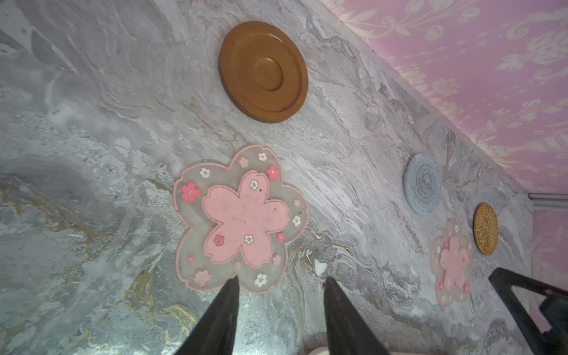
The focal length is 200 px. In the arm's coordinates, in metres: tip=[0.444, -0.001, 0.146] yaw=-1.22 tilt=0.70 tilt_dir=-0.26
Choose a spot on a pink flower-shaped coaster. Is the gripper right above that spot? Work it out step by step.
Pink flower-shaped coaster: pixel (243, 213)
Going straight down, the gripper lands at: (225, 236)
Gap right in the picture ~ 0.020 m
Gap up in the picture ~ 0.022 m
Picture right, in the arm's axes = (cos(yaw), sin(yaw)) = (cos(-1.22), sin(-1.22)) = (0.344, -0.939)
Picture up, in the arm's axes = (-sin(yaw), cos(yaw)) = (0.939, 0.344)
Move = gap right * picture right + gap up * picture up = 0.020 * (0.344, -0.939) + 0.022 * (0.939, 0.344) = (0.028, -0.011) m
New position = tip + move = (0.444, -0.001) + (0.028, -0.011) = (0.472, -0.012) m
Length of the move = sqrt(0.028**2 + (-0.011)**2) = 0.030 m
Lined up (within 0.02 m)? 0.030 >= 0.02, so no
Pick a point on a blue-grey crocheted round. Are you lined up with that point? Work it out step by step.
Blue-grey crocheted round: pixel (423, 179)
Going straight down, the gripper lands at: (225, 236)
Gap right in the picture ~ 0.345 m
Gap up in the picture ~ 0.065 m
Picture right, in the arm's axes = (cos(yaw), sin(yaw)) = (cos(-1.22), sin(-1.22)) = (0.344, -0.939)
Picture up, in the arm's axes = (-sin(yaw), cos(yaw)) = (0.939, 0.344)
Move = gap right * picture right + gap up * picture up = 0.345 * (0.344, -0.939) + 0.065 * (0.939, 0.344) = (0.180, -0.302) m
New position = tip + move = (0.444, -0.001) + (0.180, -0.302) = (0.624, -0.303) m
Length of the move = sqrt(0.180**2 + (-0.302)**2) = 0.352 m
Lined up (within 0.02 m)? 0.352 >= 0.02, so no
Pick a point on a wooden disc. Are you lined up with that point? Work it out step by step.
Wooden disc: pixel (263, 70)
Going straight down, the gripper lands at: (225, 236)
Gap right in the picture ~ 0.038 m
Gap up in the picture ~ 0.178 m
Picture right, in the arm's axes = (cos(yaw), sin(yaw)) = (cos(-1.22), sin(-1.22)) = (0.344, -0.939)
Picture up, in the arm's axes = (-sin(yaw), cos(yaw)) = (0.939, 0.344)
Move = gap right * picture right + gap up * picture up = 0.038 * (0.344, -0.939) + 0.178 * (0.939, 0.344) = (0.180, 0.026) m
New position = tip + move = (0.444, -0.001) + (0.180, 0.026) = (0.624, 0.025) m
Length of the move = sqrt(0.180**2 + 0.026**2) = 0.182 m
Lined up (within 0.02 m)? 0.182 >= 0.02, so no
